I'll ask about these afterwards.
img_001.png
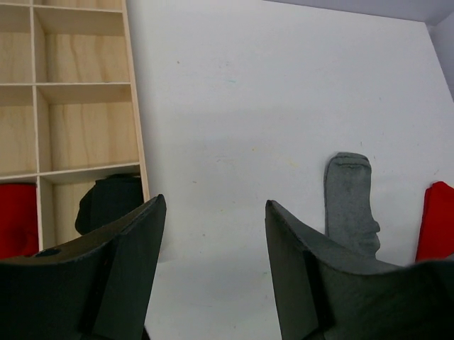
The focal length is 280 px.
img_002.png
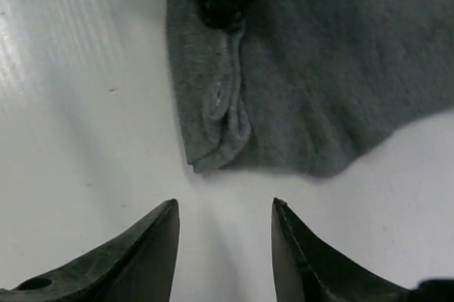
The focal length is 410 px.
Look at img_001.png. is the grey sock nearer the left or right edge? Right
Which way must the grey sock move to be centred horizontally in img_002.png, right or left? Left
